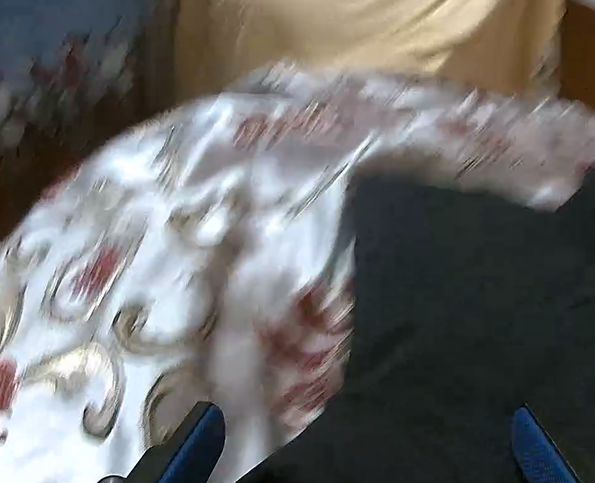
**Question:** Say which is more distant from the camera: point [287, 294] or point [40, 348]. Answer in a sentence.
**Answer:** As for point [287, 294] and point [40, 348], the farther away is point [287, 294].

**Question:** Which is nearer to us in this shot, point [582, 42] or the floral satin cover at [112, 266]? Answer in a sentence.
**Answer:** For point [582, 42] versus the floral satin cover at [112, 266], closer to the camera is the floral satin cover at [112, 266].

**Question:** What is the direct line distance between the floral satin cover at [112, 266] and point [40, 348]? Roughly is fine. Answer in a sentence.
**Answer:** The distance separating the floral satin cover at [112, 266] and point [40, 348] is roughly 3 in.

